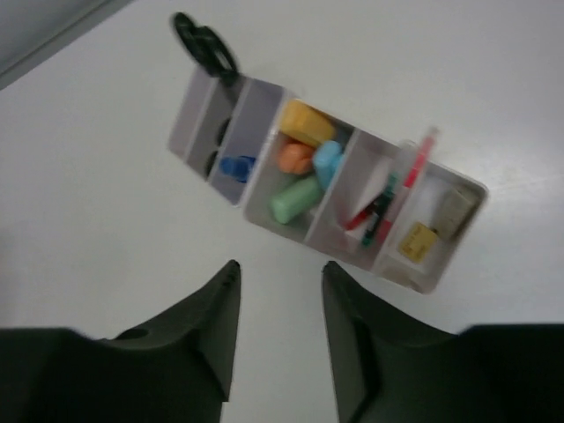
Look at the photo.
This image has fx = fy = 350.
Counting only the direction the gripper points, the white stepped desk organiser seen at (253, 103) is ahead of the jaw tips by 16.9 cm.
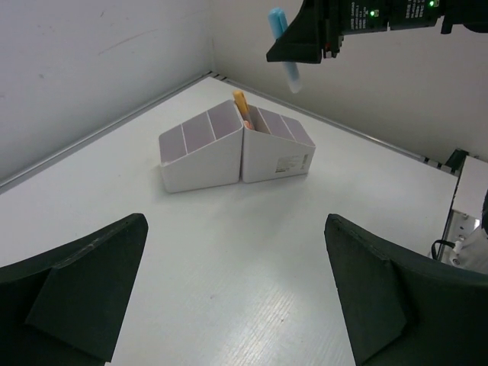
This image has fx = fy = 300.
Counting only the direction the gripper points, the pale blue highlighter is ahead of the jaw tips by 33.9 cm.
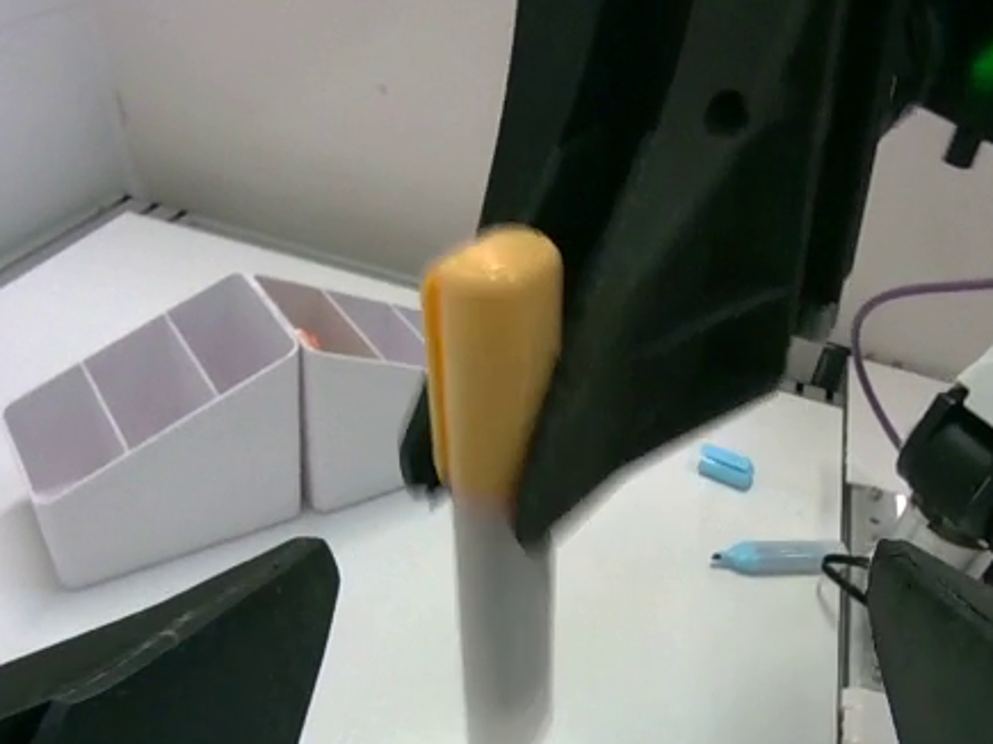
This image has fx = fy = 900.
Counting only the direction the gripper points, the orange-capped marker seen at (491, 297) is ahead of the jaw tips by 1.5 cm.
